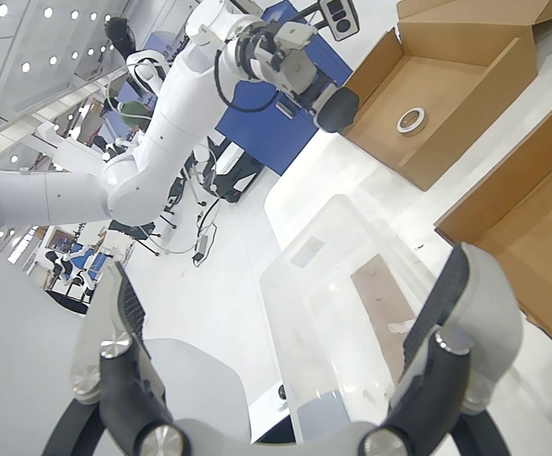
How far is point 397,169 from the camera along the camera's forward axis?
42.1 cm

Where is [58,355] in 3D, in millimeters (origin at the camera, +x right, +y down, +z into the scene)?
(-254, 150, 336)

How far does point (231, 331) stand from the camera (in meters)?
2.012

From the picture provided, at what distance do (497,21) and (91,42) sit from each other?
306.80 inches

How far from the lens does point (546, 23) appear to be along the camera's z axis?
1.374ft

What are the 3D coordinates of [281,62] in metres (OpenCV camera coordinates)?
(0.011, -0.191, 0.357)

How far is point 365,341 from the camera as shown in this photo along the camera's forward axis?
0.406 m

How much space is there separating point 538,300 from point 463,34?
16.37 inches

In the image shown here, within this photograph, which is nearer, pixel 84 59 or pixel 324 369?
pixel 324 369

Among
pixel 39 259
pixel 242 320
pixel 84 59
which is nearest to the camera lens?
pixel 242 320

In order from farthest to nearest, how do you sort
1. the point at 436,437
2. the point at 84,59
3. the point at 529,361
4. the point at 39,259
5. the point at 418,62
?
the point at 84,59
the point at 39,259
the point at 418,62
the point at 529,361
the point at 436,437

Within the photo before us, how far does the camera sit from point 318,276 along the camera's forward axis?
53.2cm

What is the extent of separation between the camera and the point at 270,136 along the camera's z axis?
4.611ft

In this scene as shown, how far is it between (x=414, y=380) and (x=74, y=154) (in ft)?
19.059

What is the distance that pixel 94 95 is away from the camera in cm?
611.6

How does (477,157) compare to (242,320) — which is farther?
(242,320)

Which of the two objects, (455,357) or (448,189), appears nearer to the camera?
(455,357)

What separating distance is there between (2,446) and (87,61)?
25.844ft

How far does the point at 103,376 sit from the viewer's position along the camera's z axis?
74 millimetres

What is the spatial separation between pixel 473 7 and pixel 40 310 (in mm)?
796

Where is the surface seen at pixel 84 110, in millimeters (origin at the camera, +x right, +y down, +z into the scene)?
(-3794, -2376, 6025)

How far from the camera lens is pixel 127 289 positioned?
102 mm

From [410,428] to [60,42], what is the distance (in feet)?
25.780
